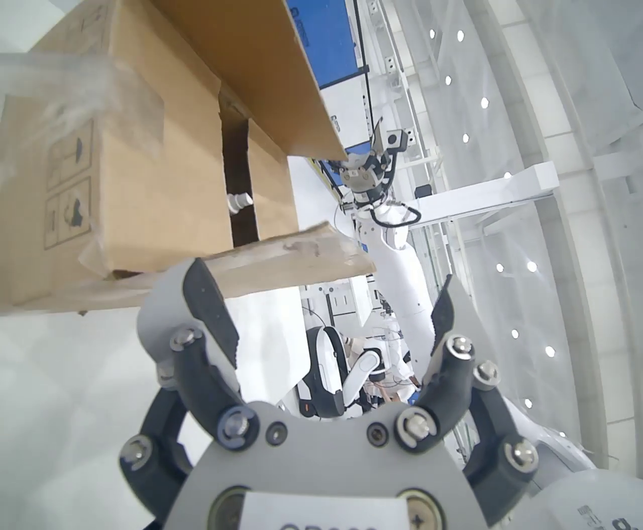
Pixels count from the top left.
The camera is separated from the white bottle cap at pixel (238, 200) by 12 in.
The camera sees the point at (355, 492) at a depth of 2 in.
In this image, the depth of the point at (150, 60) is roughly 7 in.
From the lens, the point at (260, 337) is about 21 in away.
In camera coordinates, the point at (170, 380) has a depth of 3 in.
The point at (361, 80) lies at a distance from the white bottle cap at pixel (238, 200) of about 134 in.
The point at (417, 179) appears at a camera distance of 233 in.
